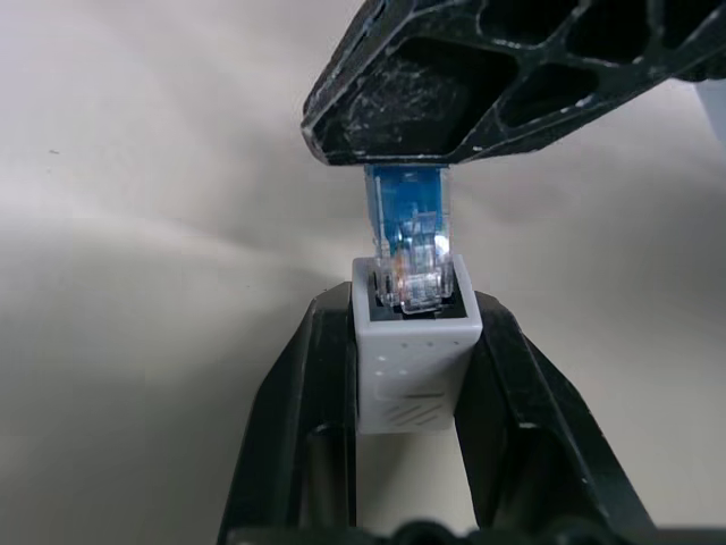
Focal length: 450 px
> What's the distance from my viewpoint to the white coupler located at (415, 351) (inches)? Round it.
~3 in
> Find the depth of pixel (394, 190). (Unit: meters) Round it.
~0.07 m
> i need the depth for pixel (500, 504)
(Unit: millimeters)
~66 mm
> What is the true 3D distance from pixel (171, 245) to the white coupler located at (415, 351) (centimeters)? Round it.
~7 cm
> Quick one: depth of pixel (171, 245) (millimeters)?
~107 mm
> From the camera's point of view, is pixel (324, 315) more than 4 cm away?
Yes
